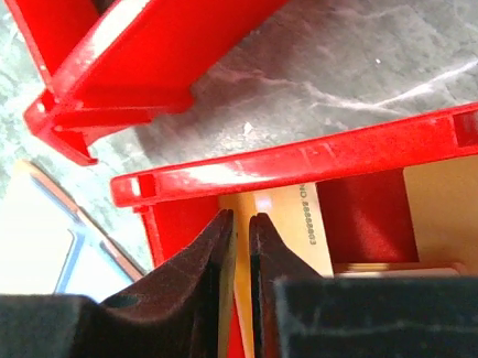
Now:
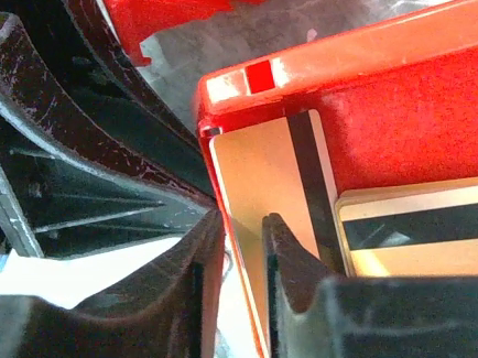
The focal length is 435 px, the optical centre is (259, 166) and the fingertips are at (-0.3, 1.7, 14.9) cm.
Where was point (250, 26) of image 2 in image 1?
[199, 119]
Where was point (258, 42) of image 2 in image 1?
[205, 133]
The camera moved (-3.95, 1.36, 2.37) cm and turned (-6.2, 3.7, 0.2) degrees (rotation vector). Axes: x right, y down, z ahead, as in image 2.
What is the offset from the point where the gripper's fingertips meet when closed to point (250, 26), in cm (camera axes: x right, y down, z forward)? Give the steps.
In image 1: (199, 119)
Lens distortion: small
With the camera's turn undone = (199, 119) rotated by (6.2, -3.7, -0.2) degrees = (168, 70)
Parallax in x = 168 - 250 = -82 px
Pixels from centre = 168 - 259 = -91 px
Depth = (focal length * move right - pixels from centre * move ahead) / parallax = (435 * (-3.95) - (-91) * 2.37) / (-82) = (-1718.25 - (-215.67)) / (-82) = -1502.58 / (-82) = 18.3 cm
Right of the camera = (x - centre x) * depth / focal length = (250 - 259) * 18.3 / 435 = -0.4 cm
Down from the camera = (y - centre y) * depth / focal length = (26 - 166) * 18.3 / 435 = -5.9 cm
Offset = (right, down, depth) - fingertips = (-0.4, -5.9, 18.3) - (-0.3, 1.7, 14.9) = (-0.1, -7.6, 3.4) cm
Would the fingertips close on that exact spot? no
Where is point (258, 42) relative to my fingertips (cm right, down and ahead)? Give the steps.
In image 1: (205, 133)
Lens distortion: small
With the camera's turn undone = (205, 133) rotated by (6.2, -3.7, -0.2) degrees = (175, 85)
Parallax in x = 175 - 258 = -83 px
Pixels from centre = 175 - 259 = -84 px
Depth = (focal length * move right - pixels from centre * move ahead) / parallax = (435 * (-3.95) - (-84) * 2.37) / (-83) = (-1718.25 - (-199.08)) / (-83) = -1519.17 / (-83) = 18.3 cm
Right of the camera = (x - centre x) * depth / focal length = (258 - 259) * 18.3 / 435 = 0.0 cm
Down from the camera = (y - centre y) * depth / focal length = (42 - 166) * 18.3 / 435 = -5.2 cm
Offset = (right, down, depth) - fingertips = (0.0, -5.2, 18.3) - (-0.3, 1.7, 14.9) = (0.3, -6.9, 3.4) cm
Would the fingertips close on that exact spot? no
